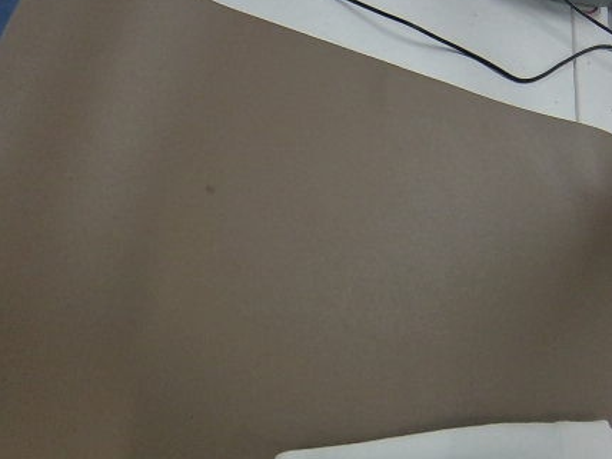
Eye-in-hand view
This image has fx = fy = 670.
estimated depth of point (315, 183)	33 cm
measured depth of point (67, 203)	29 cm
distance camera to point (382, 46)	55 cm
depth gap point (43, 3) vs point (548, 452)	5 cm
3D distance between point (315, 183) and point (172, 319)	10 cm
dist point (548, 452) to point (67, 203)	23 cm
